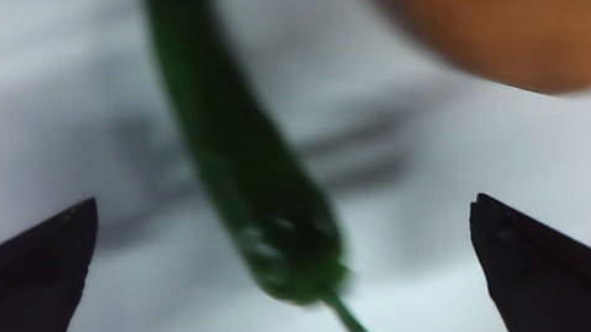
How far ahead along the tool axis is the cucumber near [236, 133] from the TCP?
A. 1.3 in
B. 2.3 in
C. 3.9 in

A

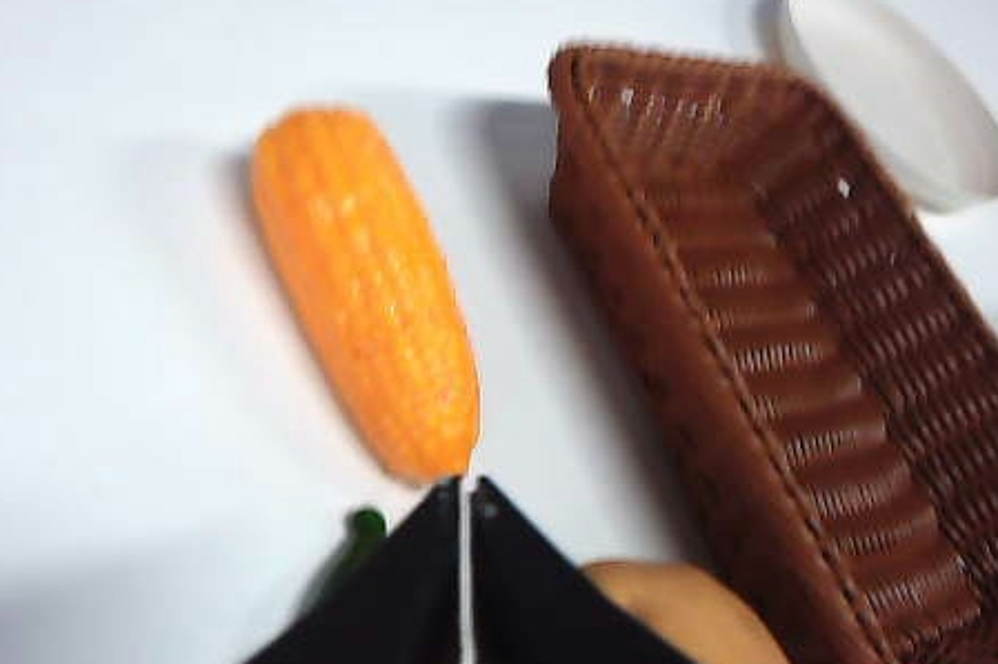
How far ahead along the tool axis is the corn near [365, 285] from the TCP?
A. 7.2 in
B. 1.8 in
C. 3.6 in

A

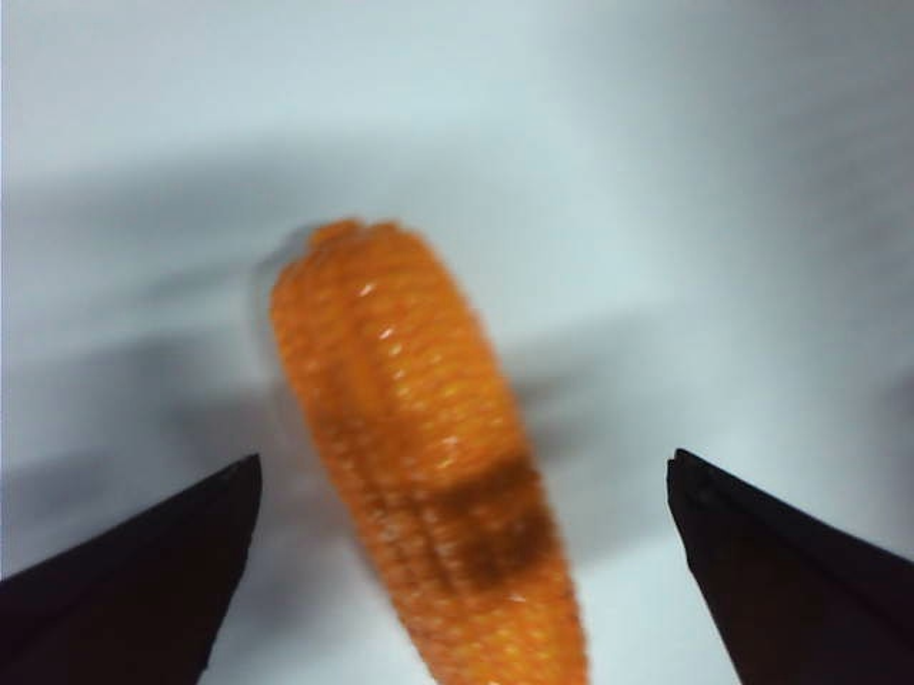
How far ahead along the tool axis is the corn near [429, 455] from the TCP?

0.8 in.

